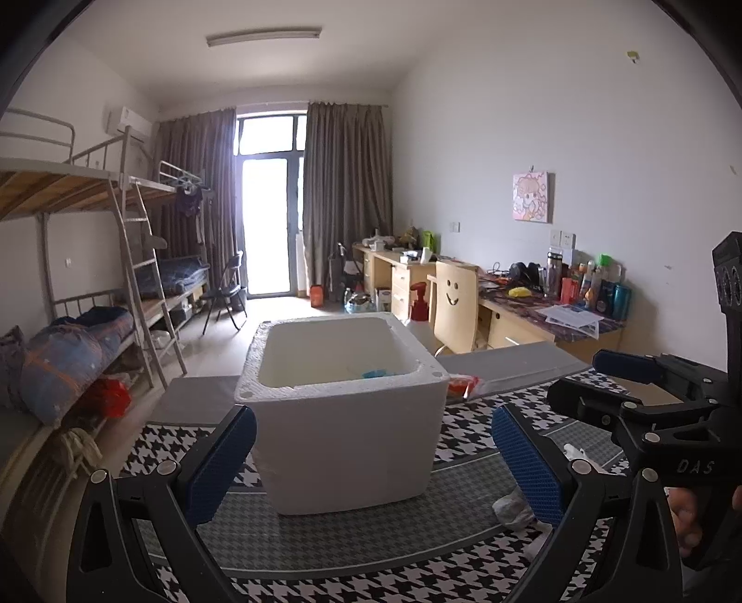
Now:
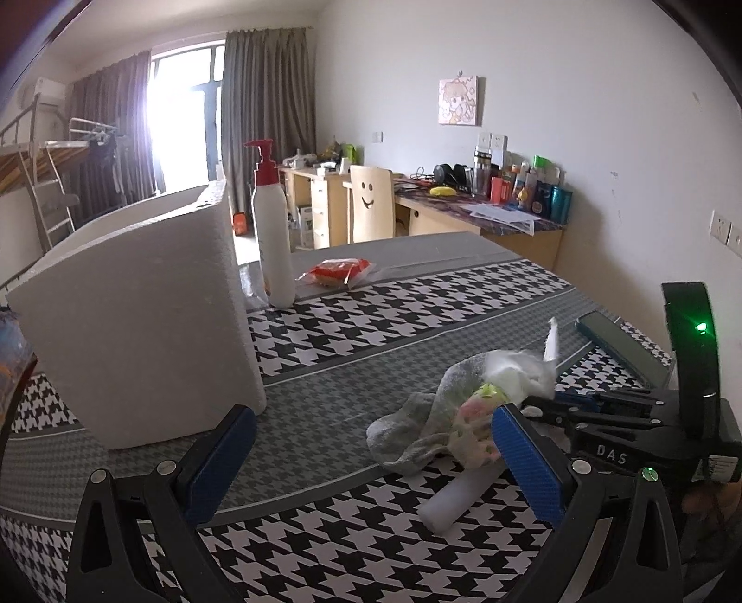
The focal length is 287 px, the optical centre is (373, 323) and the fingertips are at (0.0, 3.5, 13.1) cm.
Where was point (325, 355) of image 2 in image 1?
[458, 454]
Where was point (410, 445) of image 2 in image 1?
[519, 513]
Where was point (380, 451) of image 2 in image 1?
[503, 517]
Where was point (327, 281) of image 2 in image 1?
[450, 394]
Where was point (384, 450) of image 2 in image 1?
[505, 516]
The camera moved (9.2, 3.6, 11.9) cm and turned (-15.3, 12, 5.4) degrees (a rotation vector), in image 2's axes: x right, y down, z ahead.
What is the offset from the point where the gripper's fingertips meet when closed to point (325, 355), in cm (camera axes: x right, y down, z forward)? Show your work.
Same point in image 1: (458, 454)
Lens distortion: too large to triangulate
Depth ≈ 27.0 cm
Right of the camera = (x - centre x) * depth / focal length = (325 - 373) * 27.0 / 287 = -4.5 cm
Down from the camera = (y - centre y) * depth / focal length = (355 - 323) * 27.0 / 287 = 3.0 cm
From the fingertips = (right, down, depth) - fingertips = (-4.5, 3.0, 27.0) - (0.0, 3.5, 13.1) = (-4.5, -0.5, 13.9) cm
Between the fingers? no
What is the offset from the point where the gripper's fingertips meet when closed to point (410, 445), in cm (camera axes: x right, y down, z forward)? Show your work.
Same point in image 1: (519, 513)
Lens distortion: too large to triangulate
Depth ≈ 18.1 cm
Right of the camera ≈ 2.5 cm
Down from the camera ≈ 8.2 cm
From the fingertips = (right, down, depth) - fingertips = (2.5, 8.2, 18.1) - (0.0, 3.5, 13.1) = (2.5, 4.7, 5.0) cm
Between the fingers? no
